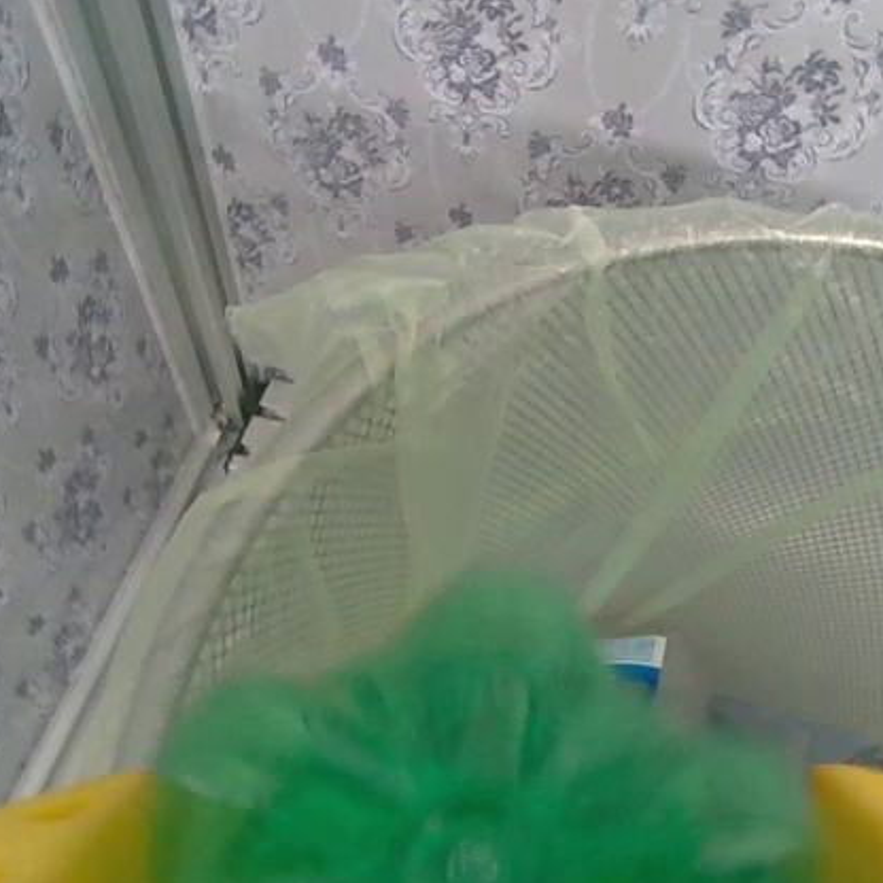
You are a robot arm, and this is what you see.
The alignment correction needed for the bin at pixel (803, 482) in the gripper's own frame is 9.8 centimetres right and 3.2 centimetres down.
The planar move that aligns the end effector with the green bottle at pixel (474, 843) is 0.1 centimetres left and 0.8 centimetres down.
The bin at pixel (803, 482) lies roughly 19.5 centimetres from the fingertips.
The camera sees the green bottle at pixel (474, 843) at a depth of 10.0 centimetres.
